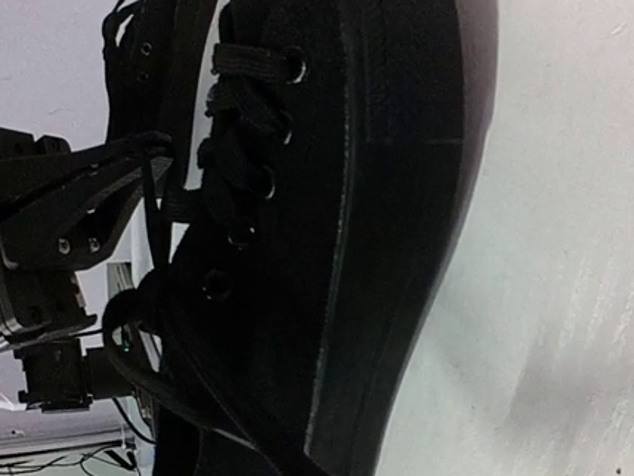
Question: Of pixel 215,96 and pixel 30,229, which has the smaller depth? Return JSON.
Answer: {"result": "pixel 215,96"}

Question: Is the gap between the camera and pixel 42,119 smaller than 40 centimeters? Return JSON.
Answer: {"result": false}

Question: Could you figure out which of pixel 411,399 and pixel 96,370 is farther away? Return JSON.
Answer: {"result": "pixel 96,370"}

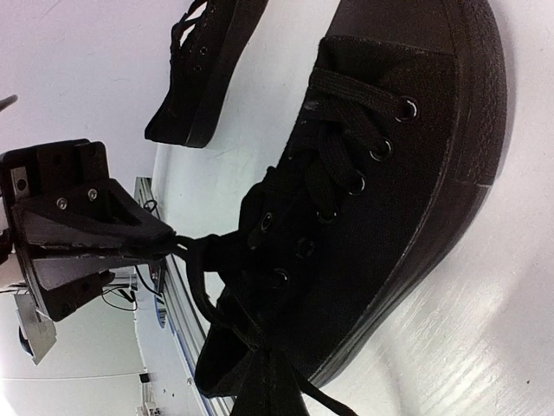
Question: Of pixel 391,281 and pixel 299,361, which has the smaller depth? Return JSON.
Answer: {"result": "pixel 391,281"}

Question: Is the gap between the camera and pixel 282,393 smaller than 4 centimeters? Return JSON.
Answer: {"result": false}

Question: Could you figure out which of pixel 62,335 and pixel 164,251 is farther away? Return JSON.
Answer: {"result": "pixel 62,335"}

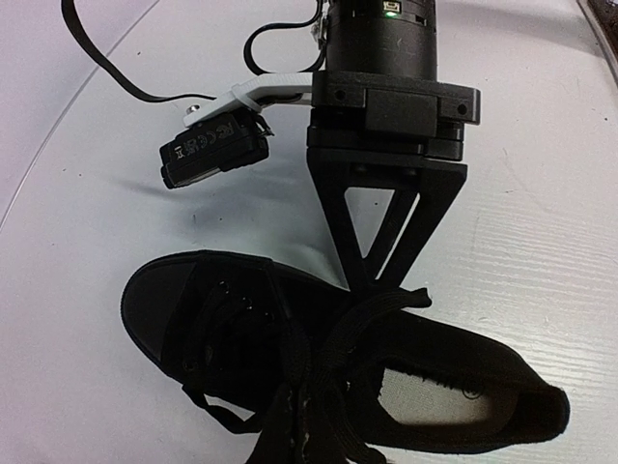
Question: Of pixel 520,34 and pixel 289,423, which has the smaller depth? Return JSON.
Answer: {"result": "pixel 289,423"}

Question: Is the gap between the camera and pixel 357,420 smaller than 30 centimeters? Return JSON.
Answer: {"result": true}

Question: Could you figure out which of pixel 334,91 and pixel 106,446 is farther away? Return JSON.
Answer: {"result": "pixel 106,446"}

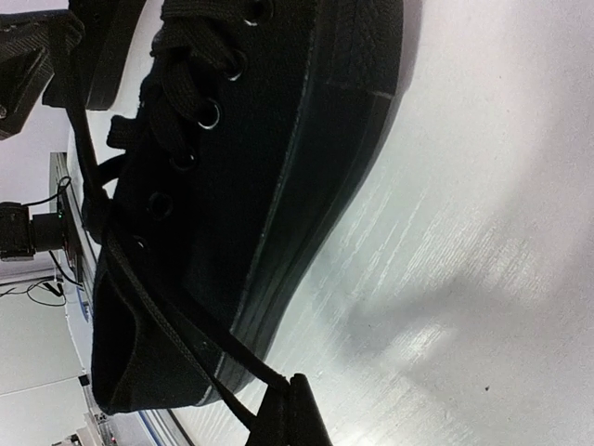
Question: Of pixel 213,360 and pixel 365,85, which has the smaller depth? Return JSON.
Answer: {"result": "pixel 365,85"}

Question: Is the gap between the camera and pixel 173,272 smaller than 20 centimeters? Return JSON.
Answer: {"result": true}

Question: Could you figure out which of pixel 406,16 and pixel 43,395 is farther away? Return JSON.
Answer: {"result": "pixel 43,395"}

